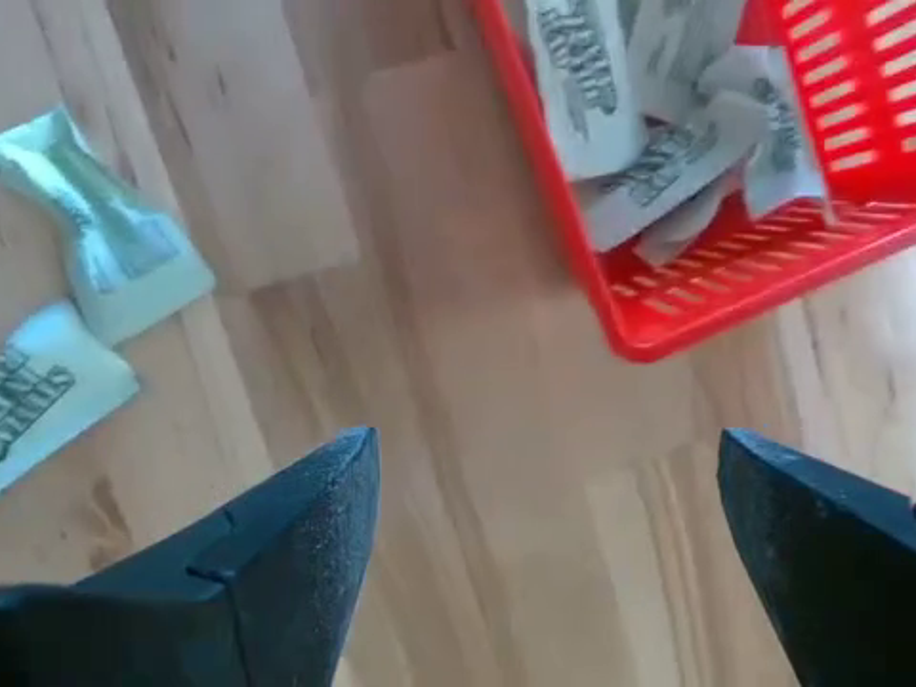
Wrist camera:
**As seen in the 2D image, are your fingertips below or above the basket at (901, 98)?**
below

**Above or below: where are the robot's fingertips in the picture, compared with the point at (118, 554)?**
above

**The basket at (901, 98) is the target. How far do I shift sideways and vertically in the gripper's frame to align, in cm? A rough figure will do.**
right: 10 centimeters / up: 6 centimeters

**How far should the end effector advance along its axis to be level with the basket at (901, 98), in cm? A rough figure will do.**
8 centimeters

